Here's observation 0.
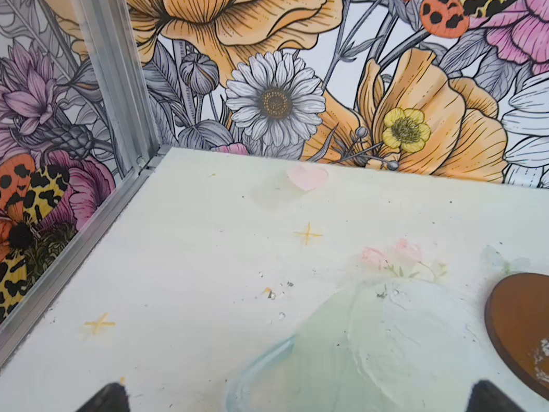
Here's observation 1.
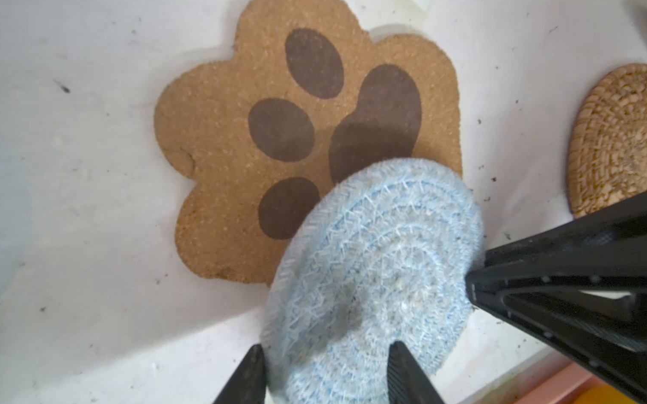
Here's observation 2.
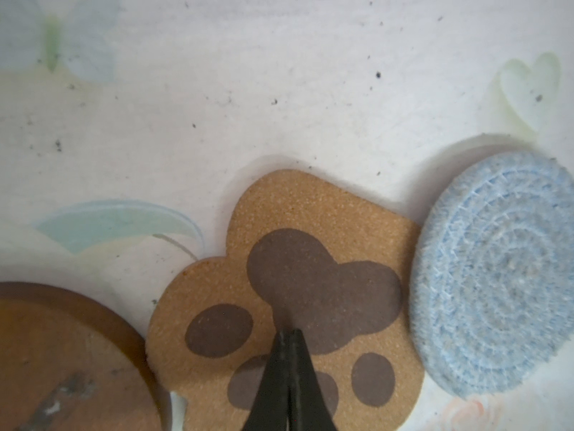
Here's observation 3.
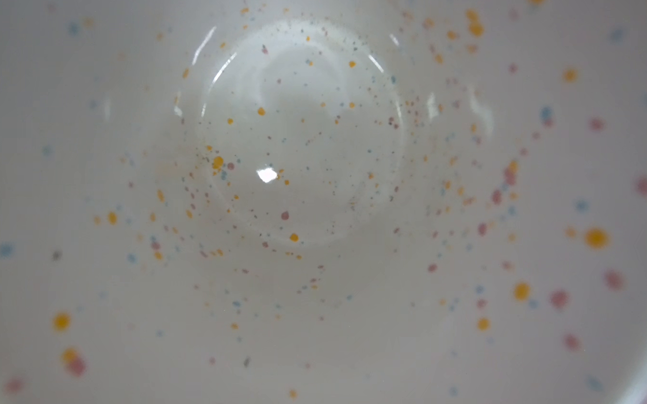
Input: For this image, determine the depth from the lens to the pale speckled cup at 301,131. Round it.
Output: 0.11 m
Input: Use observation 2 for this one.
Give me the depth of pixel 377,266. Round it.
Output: 0.10 m
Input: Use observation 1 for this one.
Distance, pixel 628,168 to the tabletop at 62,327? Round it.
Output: 0.29 m
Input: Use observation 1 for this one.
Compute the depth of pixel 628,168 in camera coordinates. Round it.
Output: 0.17 m
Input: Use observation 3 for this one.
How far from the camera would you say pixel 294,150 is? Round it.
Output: 0.11 m
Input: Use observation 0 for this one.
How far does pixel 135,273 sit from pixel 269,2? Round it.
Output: 0.30 m
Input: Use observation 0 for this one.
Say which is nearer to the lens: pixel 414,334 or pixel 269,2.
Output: pixel 414,334
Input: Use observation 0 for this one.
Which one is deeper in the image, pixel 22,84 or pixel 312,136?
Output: pixel 312,136
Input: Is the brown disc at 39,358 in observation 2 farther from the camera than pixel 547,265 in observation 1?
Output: nope
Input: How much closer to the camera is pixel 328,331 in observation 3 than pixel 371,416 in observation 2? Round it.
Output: 0.04 m
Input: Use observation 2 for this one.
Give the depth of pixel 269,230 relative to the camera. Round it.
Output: 0.09 m
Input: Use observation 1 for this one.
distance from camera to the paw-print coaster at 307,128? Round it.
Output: 0.11 m
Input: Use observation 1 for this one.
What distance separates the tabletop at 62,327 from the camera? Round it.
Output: 0.09 m
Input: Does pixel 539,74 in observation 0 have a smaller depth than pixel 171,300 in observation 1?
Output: nope
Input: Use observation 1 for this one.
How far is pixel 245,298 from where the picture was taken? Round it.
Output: 0.11 m
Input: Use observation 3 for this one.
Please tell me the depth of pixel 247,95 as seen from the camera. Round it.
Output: 0.11 m
